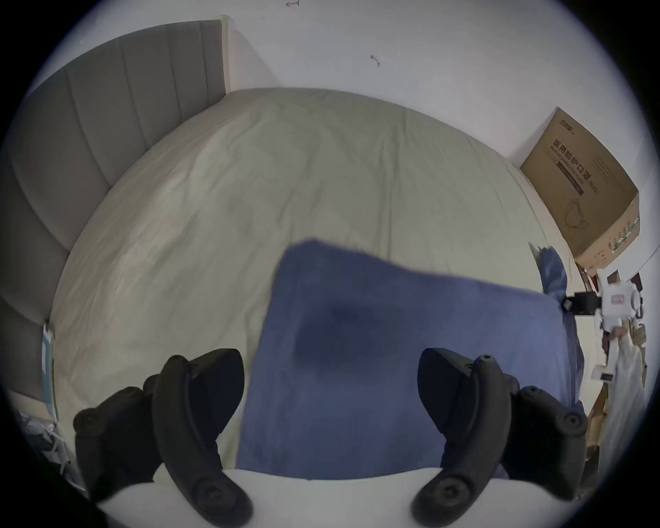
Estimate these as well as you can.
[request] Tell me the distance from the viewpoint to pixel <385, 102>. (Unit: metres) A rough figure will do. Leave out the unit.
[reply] 0.57
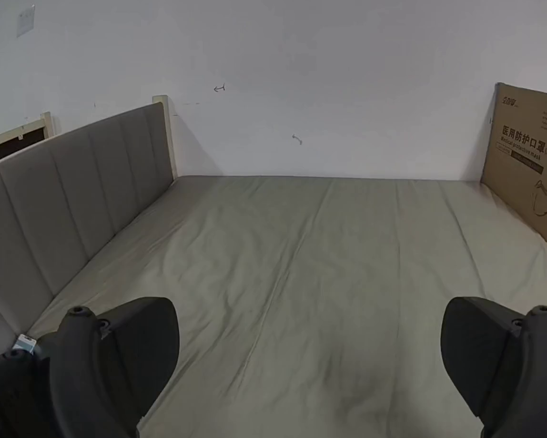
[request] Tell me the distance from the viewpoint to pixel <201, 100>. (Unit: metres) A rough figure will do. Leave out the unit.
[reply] 1.09
